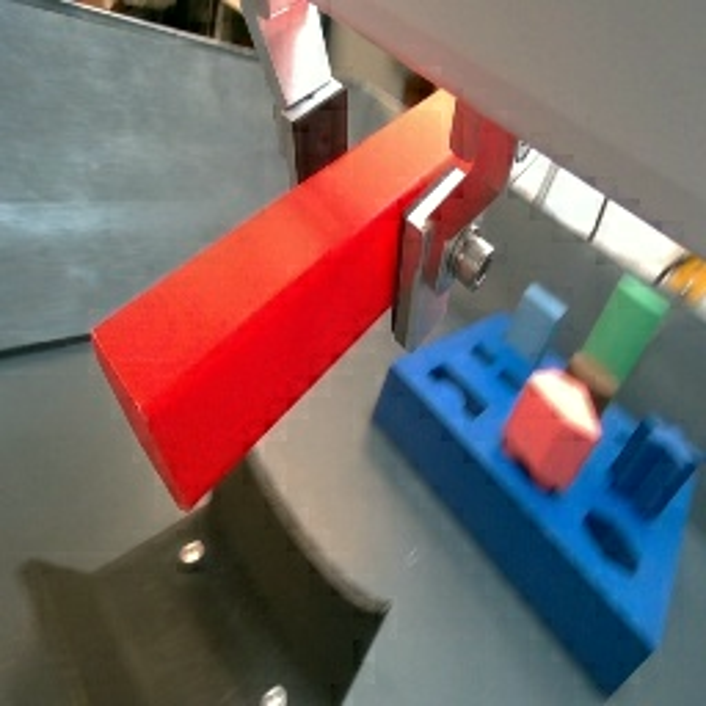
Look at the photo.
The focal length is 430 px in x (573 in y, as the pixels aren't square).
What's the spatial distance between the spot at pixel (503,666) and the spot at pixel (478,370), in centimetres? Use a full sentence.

Taking depth into account, the spot at pixel (503,666) and the spot at pixel (478,370) are 19.5 centimetres apart.

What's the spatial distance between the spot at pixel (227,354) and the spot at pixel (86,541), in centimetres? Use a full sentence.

Taking depth into account, the spot at pixel (227,354) and the spot at pixel (86,541) are 20.5 centimetres apart.

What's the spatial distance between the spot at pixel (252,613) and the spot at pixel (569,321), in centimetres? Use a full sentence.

Taking depth into account, the spot at pixel (252,613) and the spot at pixel (569,321) are 44.8 centimetres apart.

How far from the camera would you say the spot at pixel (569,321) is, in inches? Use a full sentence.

From the viewpoint of this photo, the spot at pixel (569,321) is 20.3 inches away.

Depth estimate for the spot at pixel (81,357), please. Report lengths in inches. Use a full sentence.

Along the camera's viewing axis, the spot at pixel (81,357) is 12.6 inches out.

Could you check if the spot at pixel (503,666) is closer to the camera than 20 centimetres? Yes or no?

No

